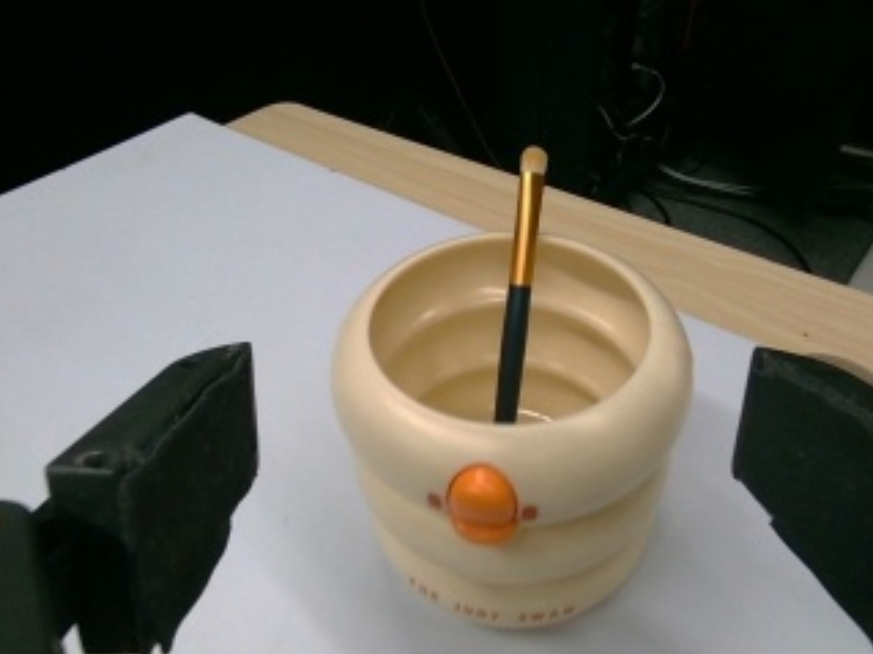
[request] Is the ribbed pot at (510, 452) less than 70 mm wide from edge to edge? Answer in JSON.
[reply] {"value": false}
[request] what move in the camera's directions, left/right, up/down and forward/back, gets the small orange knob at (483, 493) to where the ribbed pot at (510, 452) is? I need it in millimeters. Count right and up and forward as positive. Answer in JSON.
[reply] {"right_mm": 6, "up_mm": 9, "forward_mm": 1}
